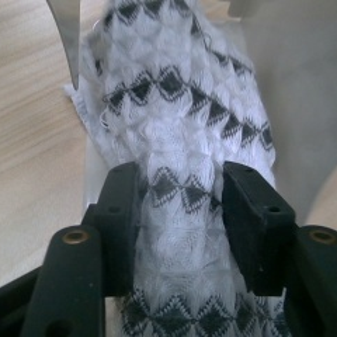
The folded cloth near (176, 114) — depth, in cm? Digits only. 10.9
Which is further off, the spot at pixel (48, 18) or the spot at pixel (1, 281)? spot at pixel (48, 18)
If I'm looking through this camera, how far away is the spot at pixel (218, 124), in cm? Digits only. 11.6
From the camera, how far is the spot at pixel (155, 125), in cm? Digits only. 10.4
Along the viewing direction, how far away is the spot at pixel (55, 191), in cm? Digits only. 12.6
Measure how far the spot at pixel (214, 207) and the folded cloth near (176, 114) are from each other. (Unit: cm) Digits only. 3.6
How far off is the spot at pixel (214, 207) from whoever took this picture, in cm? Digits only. 9.8
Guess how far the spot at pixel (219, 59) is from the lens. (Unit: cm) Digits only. 13.7
